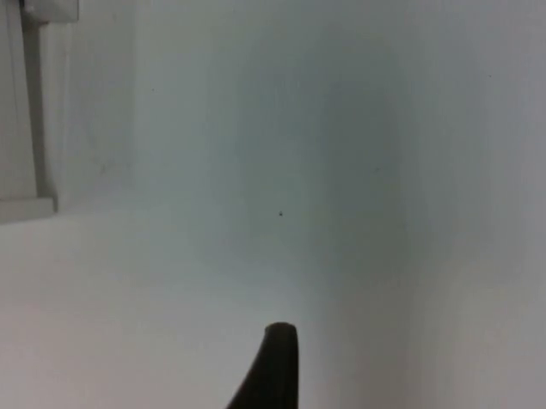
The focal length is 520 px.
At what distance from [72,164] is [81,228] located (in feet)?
0.13

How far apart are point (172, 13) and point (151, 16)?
1.3 cm

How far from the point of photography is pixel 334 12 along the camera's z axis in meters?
0.33

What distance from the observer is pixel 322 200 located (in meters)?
0.32

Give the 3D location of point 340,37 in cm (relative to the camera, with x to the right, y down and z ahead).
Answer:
(4.1, -10.2, 32.4)

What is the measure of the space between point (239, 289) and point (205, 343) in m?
0.04

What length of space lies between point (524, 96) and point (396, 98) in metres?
0.07

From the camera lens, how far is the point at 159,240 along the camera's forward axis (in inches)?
12.61

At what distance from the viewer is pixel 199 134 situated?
0.32 m

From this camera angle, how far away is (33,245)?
0.32 metres

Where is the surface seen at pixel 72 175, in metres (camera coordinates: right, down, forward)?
(-0.124, -0.018, 0.326)

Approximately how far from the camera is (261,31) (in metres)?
0.33

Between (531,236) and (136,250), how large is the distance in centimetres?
23.5

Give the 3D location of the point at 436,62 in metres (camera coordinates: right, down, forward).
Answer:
(0.098, -0.085, 0.320)

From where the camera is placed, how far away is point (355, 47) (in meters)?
0.32

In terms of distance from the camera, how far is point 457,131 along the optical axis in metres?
0.32

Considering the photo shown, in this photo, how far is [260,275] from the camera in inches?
12.42

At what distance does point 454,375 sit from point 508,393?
1.26 inches
